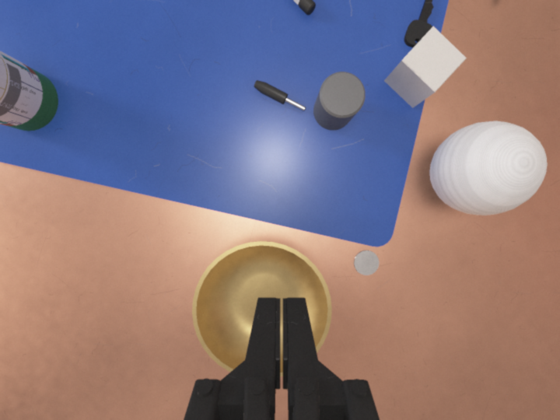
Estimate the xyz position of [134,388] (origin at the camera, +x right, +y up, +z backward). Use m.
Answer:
(-0.125, -0.153, -0.231)

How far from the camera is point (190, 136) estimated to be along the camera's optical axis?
0.733ft

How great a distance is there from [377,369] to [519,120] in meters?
0.24

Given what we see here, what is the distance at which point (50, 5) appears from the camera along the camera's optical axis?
220 mm

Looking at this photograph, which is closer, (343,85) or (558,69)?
(343,85)

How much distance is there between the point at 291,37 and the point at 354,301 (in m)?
0.23

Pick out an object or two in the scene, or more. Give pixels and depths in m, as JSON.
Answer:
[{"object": "key", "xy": [419, 26], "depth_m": 0.219}, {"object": "cube", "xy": [425, 68], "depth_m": 0.191}, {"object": "cylinder", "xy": [338, 100], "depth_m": 0.189}, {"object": "ball", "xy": [488, 168], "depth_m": 0.168}, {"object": "bowl", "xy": [240, 291], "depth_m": 0.226}, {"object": "coin", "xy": [366, 262], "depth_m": 0.228}]

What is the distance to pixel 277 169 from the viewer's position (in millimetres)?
225

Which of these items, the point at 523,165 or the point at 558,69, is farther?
the point at 558,69

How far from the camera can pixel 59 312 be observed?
0.23 m

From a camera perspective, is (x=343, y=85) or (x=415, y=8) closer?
(x=343, y=85)

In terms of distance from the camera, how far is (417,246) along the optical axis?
230 mm

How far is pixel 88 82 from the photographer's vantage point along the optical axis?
8.72 inches

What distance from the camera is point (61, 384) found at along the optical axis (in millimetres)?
230

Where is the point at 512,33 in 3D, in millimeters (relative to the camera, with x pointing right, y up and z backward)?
(195, 149, -227)

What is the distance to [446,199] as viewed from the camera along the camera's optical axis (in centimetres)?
19.7

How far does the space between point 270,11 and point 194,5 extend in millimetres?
63

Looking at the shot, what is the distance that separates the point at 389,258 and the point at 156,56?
10.14 inches
